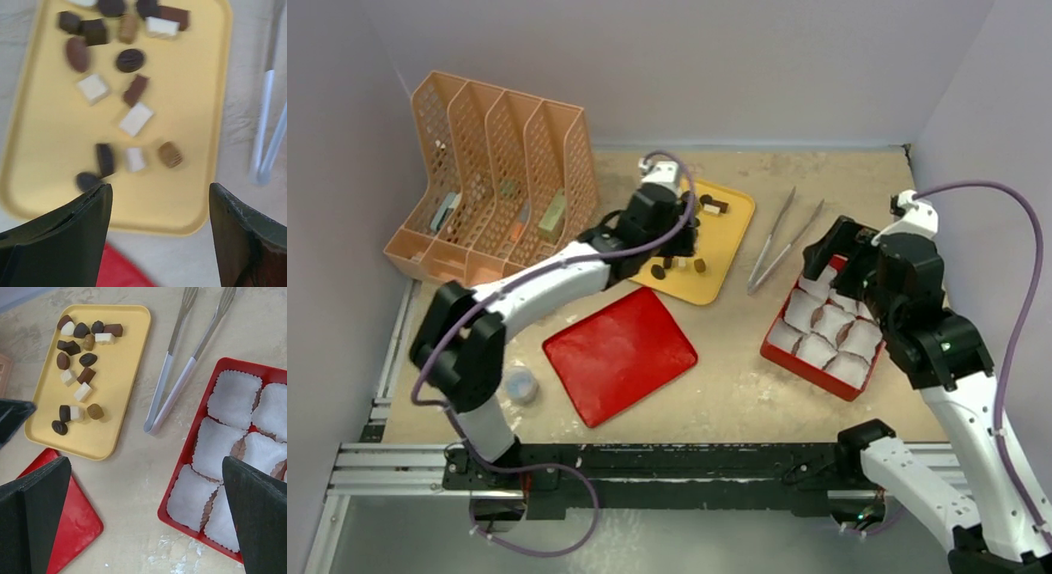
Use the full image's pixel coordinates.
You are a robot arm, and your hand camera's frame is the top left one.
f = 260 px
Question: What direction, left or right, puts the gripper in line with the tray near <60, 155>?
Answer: left

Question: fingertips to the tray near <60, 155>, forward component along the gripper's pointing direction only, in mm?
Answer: approx. 92 mm

